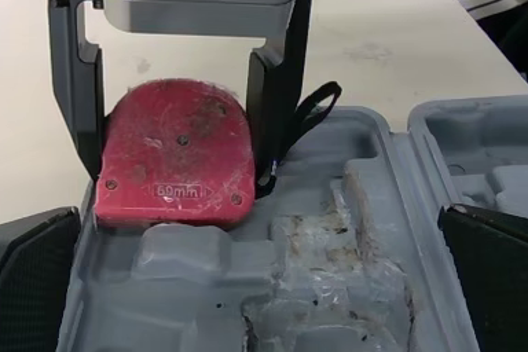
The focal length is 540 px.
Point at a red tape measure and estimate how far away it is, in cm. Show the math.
Pixel: (176, 158)
Edge pixels: (104, 152), (254, 153)
Size in pixels = √((254 - 104)² + (153 - 152)²) = 150 px
Real size ≈ 5.5 cm
Depth = focal length · real size / size in pixels = 540 · 5.5 / 150 = 19.8 cm
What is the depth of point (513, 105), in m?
0.218
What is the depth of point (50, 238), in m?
0.084
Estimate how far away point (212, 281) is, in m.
0.182
